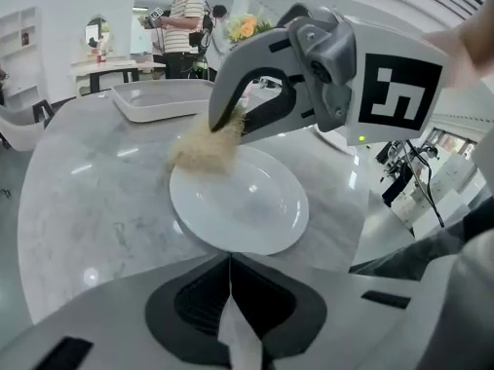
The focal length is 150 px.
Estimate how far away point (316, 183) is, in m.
0.206
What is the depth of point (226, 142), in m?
0.135
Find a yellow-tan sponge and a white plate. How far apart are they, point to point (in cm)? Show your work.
Yellow-tan sponge: at (203, 150), depth ≈ 13.6 cm
White plate: at (246, 201), depth ≈ 14.5 cm
Gap in the image plane ≈ 6.4 cm
Depth gap = 14.5 − 13.6 = 0.9 cm
Total distance = √(gap in the image plane² + depth gap²) = √(6.4² + 0.9²) = 6.5 cm
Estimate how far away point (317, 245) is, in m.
0.128
